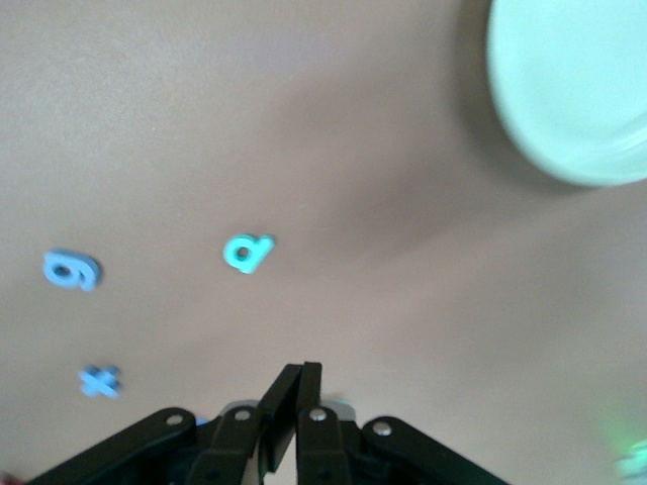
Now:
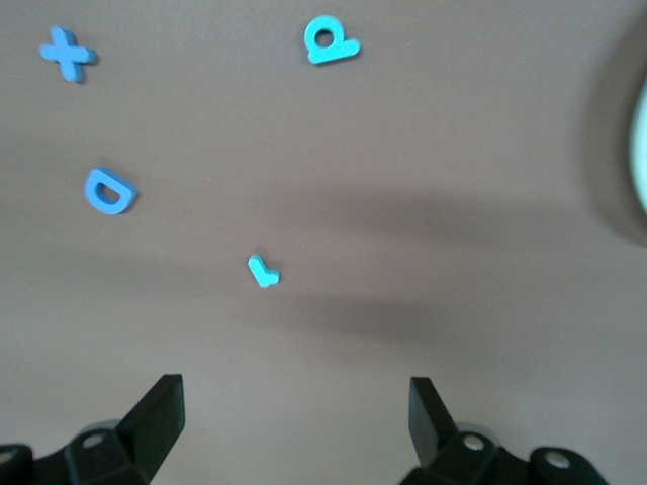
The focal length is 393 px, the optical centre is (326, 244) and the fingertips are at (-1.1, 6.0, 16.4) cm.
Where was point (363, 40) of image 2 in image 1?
[270, 231]
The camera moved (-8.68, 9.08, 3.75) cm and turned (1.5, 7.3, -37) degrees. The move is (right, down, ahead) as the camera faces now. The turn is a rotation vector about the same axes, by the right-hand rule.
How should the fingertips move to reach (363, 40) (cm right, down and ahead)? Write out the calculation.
In image 1: (270, 231)
Lens distortion: small
With the camera's turn undone = (270, 231) rotated by (-1.5, -7.3, 37) degrees = (238, 193)
Parallax in y = 193 - 40 = 153 px
Pixels from centre = 193 - 244 = -51 px
Depth = (focal length * move down - pixels from centre * move ahead) / parallax = (393 * 9.08 - (-51) * 3.75) / 153 = (3568.44 - (-191.25)) / 153 = 3759.69 / 153 = 24.6 cm
Right of the camera ~ 2.4 cm
Down from the camera ~ -12.9 cm
From the fingertips = (right, down, depth) - fingertips = (2.4, -12.9, 24.6) - (-1.1, 6.0, 16.4) = (3.5, -18.9, 8.2) cm
Would closing now pinch that exact spot? no
